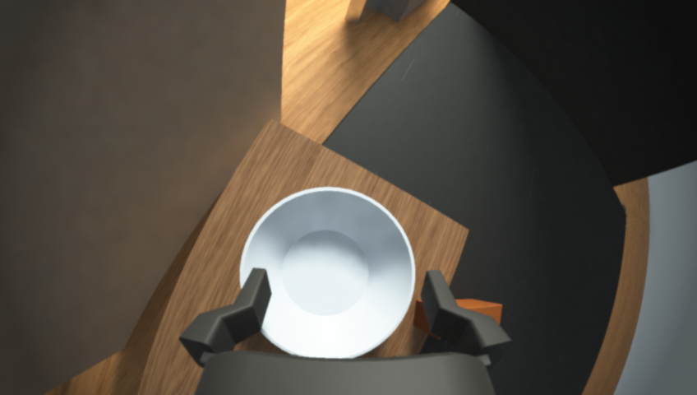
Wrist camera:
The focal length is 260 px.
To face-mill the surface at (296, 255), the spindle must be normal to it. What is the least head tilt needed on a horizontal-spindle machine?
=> ~90 degrees.
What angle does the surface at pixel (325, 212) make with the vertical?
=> ~45 degrees.
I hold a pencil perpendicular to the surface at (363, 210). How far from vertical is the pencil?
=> ~48 degrees.
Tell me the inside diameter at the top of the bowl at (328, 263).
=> ~11.4 centimetres.
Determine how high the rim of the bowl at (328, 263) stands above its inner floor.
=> ~2.6 centimetres.
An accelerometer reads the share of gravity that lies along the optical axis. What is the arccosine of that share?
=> ~18 degrees.
